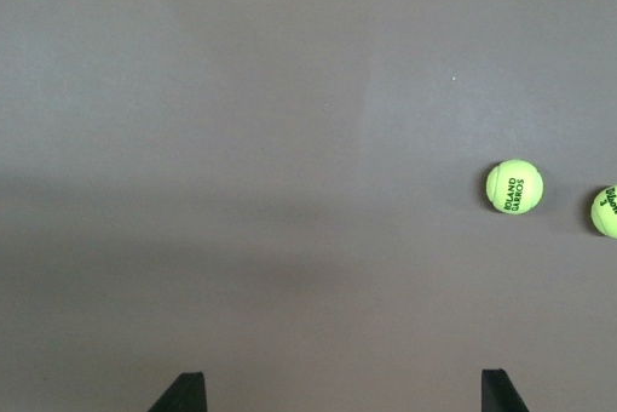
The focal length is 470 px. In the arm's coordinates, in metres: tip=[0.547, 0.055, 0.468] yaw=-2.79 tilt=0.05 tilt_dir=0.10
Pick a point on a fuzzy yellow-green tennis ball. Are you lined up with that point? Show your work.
Fuzzy yellow-green tennis ball: pixel (513, 184)
Spot straight below the gripper: (380, 215)
Offset right in the picture ≈ 0.164 m
Offset up in the picture ≈ 0.042 m
Picture right, in the arm's axes = (cos(yaw), sin(yaw)) = (cos(-2.79), sin(-2.79)) = (-0.939, -0.344)
Picture up, in the arm's axes = (-sin(yaw), cos(yaw)) = (0.344, -0.939)
Move = offset right · picture right + offset up · picture up = 0.164 · (-0.939, -0.344) + 0.042 · (0.344, -0.939) = (-0.140, -0.096) m
Target = tip + move = (0.547, 0.055) + (-0.140, -0.096) = (0.407, -0.041) m
Length of the move = √((-0.140)² + (-0.096)²) = 0.170 m
Lined up (within 0.02 m)? 0.170 ≥ 0.02, so no
